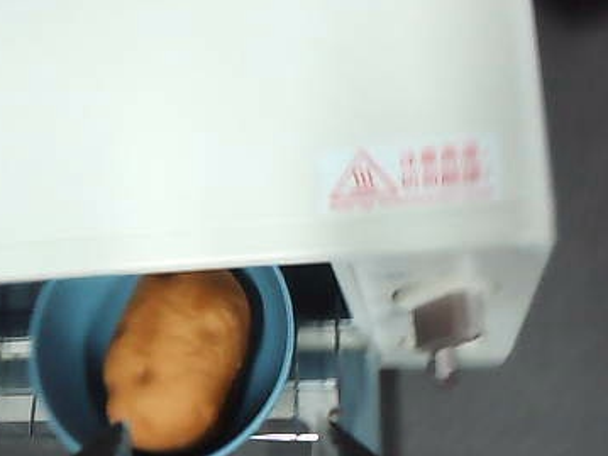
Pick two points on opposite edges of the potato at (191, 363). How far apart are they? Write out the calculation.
Actual size: about 5.5 cm
Opposite edges: (117, 331), (232, 382)
Size in pixels = sqrt((232 - 117)^2 + (382 - 331)^2) = 126 px
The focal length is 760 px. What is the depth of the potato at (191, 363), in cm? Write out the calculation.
Depth = focal length * actual size / size in pixels = 760 * 5.5 / 126 = 33.2 cm
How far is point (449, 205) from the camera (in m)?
0.242
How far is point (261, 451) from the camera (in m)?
0.439
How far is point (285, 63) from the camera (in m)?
0.270
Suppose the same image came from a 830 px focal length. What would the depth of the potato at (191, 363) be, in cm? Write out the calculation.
Depth = focal length * actual size / size in pixels = 830 * 5.5 / 126 = 36.2 cm
